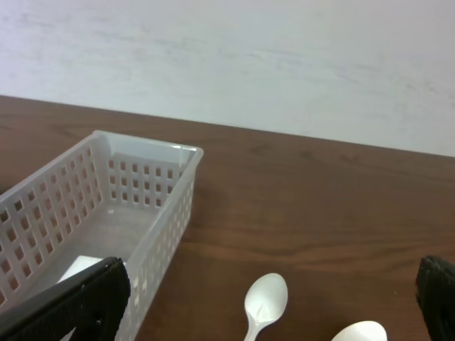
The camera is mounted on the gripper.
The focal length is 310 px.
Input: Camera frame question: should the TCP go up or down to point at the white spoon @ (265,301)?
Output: down
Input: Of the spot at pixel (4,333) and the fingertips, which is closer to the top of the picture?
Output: the fingertips
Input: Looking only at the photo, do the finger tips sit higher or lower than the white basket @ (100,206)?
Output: lower
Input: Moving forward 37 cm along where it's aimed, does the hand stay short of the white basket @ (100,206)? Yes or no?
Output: no
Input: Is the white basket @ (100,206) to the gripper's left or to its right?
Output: left
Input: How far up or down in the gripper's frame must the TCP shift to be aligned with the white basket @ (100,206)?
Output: 11.7 cm down
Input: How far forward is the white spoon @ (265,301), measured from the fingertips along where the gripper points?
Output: 13.5 cm
